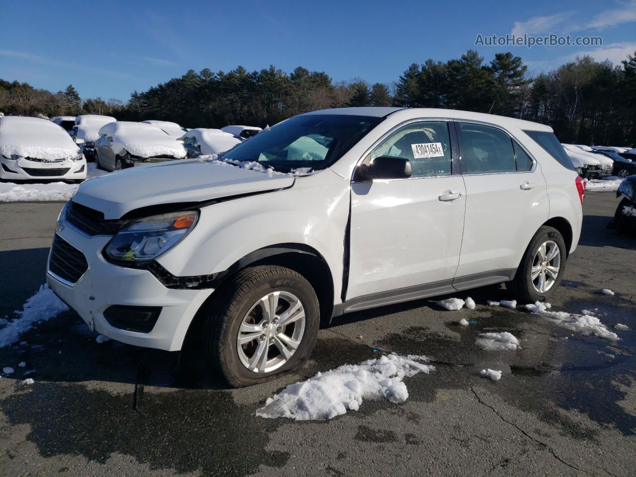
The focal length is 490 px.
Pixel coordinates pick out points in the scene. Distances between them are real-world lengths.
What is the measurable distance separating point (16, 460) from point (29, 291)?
2550 millimetres

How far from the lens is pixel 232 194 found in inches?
119

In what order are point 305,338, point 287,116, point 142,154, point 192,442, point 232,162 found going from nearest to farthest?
point 192,442, point 305,338, point 232,162, point 142,154, point 287,116

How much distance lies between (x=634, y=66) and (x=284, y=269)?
5501cm

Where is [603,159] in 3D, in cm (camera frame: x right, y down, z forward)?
(1281, -355, 2178)

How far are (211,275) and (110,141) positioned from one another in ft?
41.9

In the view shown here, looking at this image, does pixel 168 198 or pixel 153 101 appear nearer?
pixel 168 198

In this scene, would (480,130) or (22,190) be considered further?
(22,190)

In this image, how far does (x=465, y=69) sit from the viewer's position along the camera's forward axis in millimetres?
46719

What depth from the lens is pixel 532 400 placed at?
322cm

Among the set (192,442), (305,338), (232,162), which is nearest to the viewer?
(192,442)

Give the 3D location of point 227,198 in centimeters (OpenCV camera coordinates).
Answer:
(-56, -25, 300)

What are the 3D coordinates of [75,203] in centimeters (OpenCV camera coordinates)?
(-167, -24, 334)

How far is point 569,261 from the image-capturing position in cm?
732

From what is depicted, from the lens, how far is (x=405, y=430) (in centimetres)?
279

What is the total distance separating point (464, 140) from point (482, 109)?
46959 millimetres

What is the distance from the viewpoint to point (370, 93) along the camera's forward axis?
51781mm

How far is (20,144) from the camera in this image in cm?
1103

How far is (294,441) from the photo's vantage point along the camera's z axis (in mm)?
2615

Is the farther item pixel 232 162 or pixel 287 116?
pixel 287 116

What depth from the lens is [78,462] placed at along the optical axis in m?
2.35

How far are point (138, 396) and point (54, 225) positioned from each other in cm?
537

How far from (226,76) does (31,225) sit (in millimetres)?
60279
